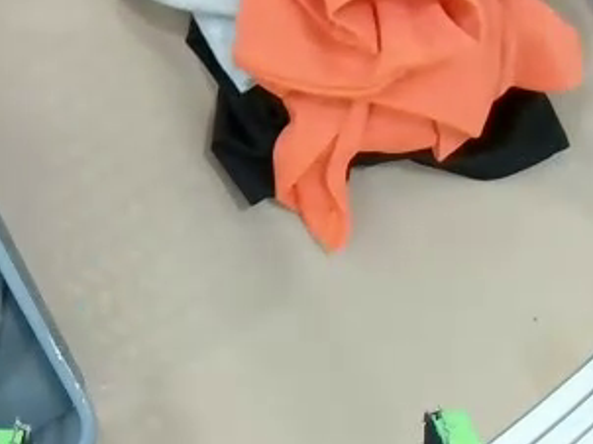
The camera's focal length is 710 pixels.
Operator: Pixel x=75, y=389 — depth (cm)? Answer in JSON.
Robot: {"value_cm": 27.5}
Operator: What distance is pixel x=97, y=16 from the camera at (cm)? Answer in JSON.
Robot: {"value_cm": 42.0}
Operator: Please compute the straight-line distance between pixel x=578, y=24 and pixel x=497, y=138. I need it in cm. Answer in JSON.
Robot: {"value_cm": 13.3}
